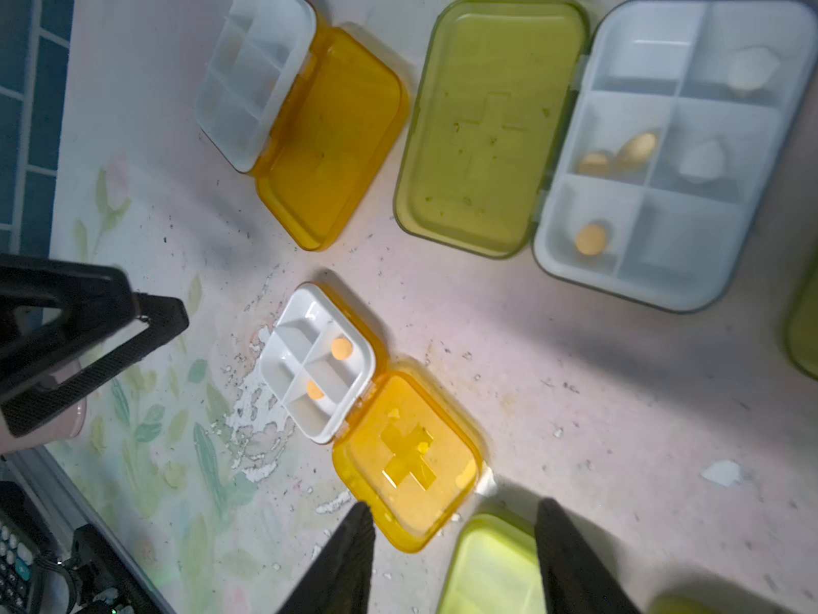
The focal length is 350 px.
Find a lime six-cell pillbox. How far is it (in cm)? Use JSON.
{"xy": [492, 127], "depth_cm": 16.2}
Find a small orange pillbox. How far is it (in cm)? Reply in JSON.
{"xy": [376, 403], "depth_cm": 18.8}
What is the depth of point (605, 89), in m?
0.14
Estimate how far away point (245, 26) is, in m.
0.21
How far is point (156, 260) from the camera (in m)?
0.28
